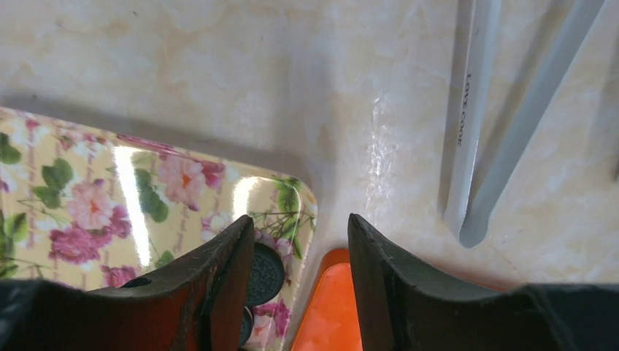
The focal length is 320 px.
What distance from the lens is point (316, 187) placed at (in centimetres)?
20.4

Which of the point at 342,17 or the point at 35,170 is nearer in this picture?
the point at 342,17

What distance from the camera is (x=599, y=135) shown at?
0.628 ft

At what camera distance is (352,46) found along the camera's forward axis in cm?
17.7

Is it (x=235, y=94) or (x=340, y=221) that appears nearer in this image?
(x=235, y=94)

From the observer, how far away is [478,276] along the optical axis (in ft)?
0.737

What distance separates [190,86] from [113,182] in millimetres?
81

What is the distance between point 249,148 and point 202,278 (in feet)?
0.417

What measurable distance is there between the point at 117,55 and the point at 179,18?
43 millimetres

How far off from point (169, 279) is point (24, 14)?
0.195m

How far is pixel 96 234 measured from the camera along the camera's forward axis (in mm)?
212

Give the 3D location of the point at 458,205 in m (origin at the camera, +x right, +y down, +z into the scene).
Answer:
(0.098, 0.019, 0.207)

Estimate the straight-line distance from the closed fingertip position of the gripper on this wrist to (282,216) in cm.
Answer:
6.0

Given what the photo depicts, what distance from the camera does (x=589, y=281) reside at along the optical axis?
225 mm

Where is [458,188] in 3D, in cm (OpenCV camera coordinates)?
(9.6, 0.7, 20.3)

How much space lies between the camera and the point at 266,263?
0.205m

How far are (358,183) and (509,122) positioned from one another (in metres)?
0.098

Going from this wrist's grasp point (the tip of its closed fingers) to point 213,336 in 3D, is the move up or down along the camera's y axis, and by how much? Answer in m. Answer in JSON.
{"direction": "down", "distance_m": 0.021}

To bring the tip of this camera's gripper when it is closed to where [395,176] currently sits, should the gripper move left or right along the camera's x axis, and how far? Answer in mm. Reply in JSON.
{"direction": "right", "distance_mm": 59}

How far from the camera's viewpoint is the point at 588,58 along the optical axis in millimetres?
177

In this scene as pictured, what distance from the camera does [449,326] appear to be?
4.9 cm

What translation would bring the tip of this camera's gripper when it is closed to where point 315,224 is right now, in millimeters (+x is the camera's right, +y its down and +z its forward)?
(8, 11, 64)

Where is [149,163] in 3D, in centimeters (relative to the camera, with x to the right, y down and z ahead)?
(-10.0, -0.9, 19.5)

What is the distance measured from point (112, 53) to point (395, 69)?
0.163 m

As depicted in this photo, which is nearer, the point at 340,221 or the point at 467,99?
the point at 467,99
